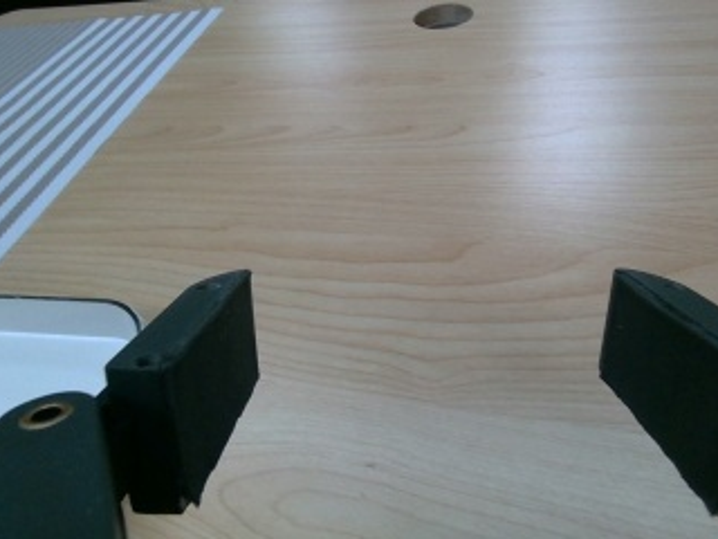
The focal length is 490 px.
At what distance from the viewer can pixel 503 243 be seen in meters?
0.226

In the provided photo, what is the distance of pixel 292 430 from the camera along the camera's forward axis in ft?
0.614

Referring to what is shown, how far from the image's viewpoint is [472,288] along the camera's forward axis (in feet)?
0.700

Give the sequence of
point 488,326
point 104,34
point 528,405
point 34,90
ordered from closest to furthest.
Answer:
1. point 528,405
2. point 488,326
3. point 34,90
4. point 104,34

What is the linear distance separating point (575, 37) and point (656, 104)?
96mm

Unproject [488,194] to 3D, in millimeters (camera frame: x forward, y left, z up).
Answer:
(249, -67, 39)

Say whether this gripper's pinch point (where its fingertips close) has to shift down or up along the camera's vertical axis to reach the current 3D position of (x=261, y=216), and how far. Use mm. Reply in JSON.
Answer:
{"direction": "up", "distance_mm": 38}

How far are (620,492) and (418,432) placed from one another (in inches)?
2.70

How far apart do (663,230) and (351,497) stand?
0.177 metres

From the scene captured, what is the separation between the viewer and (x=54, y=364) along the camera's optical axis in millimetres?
218

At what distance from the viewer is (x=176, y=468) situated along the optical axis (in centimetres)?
6.9

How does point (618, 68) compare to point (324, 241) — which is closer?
point (324, 241)

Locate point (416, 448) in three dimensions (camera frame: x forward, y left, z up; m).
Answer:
(0.173, -0.021, -0.064)

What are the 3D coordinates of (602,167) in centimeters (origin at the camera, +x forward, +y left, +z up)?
(24.7, -12.7, 5.3)

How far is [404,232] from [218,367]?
172 millimetres

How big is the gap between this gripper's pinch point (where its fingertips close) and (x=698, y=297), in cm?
5.3

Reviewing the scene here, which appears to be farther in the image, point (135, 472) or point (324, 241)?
point (324, 241)

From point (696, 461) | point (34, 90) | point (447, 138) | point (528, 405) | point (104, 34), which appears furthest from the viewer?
point (104, 34)

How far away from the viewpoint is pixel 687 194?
22.4 cm

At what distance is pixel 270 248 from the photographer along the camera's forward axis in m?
0.254

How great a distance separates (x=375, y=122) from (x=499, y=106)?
0.078 metres

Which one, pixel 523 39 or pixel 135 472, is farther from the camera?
pixel 523 39

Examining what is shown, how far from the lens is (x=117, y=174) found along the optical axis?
1.073 feet

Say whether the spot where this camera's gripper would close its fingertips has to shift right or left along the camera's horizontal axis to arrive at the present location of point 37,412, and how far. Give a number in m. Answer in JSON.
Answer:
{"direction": "left", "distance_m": 0.057}

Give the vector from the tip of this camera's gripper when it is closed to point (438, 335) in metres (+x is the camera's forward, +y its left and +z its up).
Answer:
(0.090, -0.018, -0.019)

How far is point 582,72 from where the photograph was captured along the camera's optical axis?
305mm

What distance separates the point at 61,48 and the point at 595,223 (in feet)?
1.752
